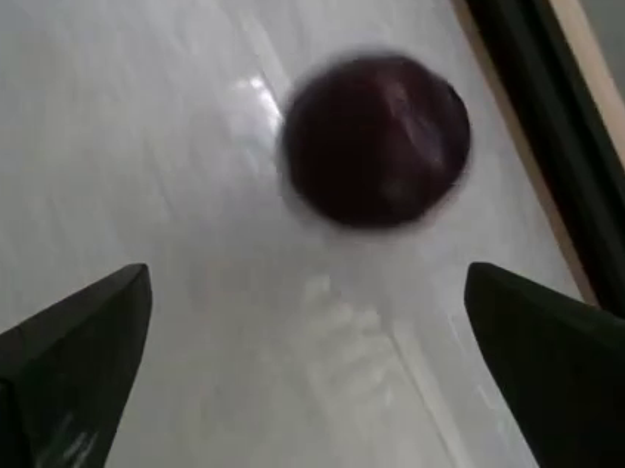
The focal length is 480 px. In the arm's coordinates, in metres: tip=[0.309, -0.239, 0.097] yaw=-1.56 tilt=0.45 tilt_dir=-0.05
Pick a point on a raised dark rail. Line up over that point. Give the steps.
Raised dark rail: pixel (554, 129)
Spot straight below the gripper: (280, 271)
Offset right in the picture ~ 0.124 m
Offset up in the picture ~ 0.066 m
Picture right, in the arm's axes = (cos(yaw), sin(yaw)) = (cos(-1.56), sin(-1.56)) = (0.011, -1.000)
Picture up, in the arm's axes = (-sin(yaw), cos(yaw)) = (1.000, 0.011)
Move = offset right * picture right + offset up * picture up = 0.124 * (0.011, -1.000) + 0.066 * (1.000, 0.011) = (0.067, -0.123) m
New position = tip + move = (0.309, -0.239) + (0.067, -0.123) = (0.376, -0.362) m
Distance to move = sqrt(0.067**2 + (-0.123)**2) = 0.140 m
Lined up before moving (within 0.02 m)? 0.140 >= 0.02, so no
